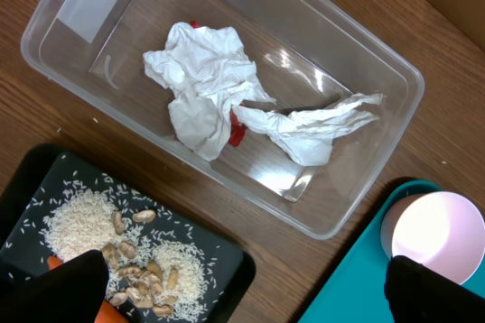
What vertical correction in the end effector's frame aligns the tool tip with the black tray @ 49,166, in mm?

down 75

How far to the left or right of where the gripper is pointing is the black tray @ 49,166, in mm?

left 224

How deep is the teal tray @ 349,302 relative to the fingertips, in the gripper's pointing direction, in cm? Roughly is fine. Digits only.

19

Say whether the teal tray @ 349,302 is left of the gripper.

No

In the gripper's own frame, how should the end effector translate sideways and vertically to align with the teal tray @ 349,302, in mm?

right 134, down 263

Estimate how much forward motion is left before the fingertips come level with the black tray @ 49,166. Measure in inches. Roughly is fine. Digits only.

9

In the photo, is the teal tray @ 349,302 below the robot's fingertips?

Yes

